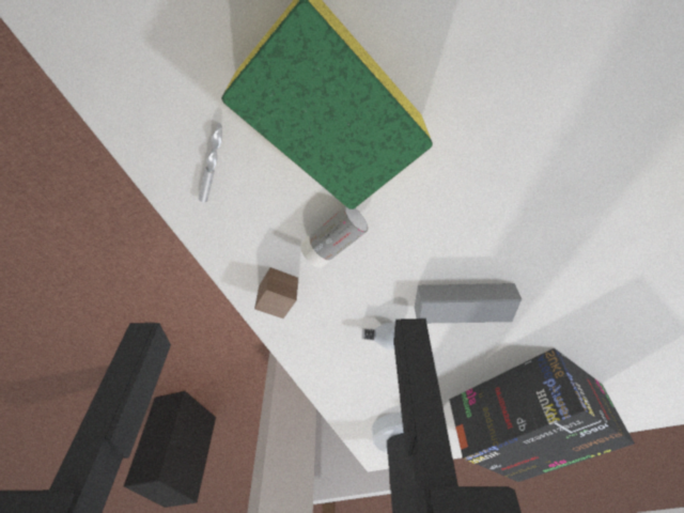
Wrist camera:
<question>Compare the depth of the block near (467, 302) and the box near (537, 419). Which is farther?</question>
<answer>the box</answer>
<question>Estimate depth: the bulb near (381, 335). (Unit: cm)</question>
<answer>around 39.4 centimetres</answer>
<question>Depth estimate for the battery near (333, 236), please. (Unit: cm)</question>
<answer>around 30.3 centimetres</answer>
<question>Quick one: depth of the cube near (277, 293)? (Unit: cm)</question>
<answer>around 33.9 centimetres</answer>
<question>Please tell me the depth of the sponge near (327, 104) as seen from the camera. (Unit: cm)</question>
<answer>around 22.0 centimetres</answer>
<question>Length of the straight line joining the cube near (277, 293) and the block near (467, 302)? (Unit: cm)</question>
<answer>around 16.6 centimetres</answer>
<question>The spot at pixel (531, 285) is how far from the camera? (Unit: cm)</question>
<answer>around 37.8 centimetres</answer>
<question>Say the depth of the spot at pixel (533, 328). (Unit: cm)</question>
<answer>around 42.0 centimetres</answer>
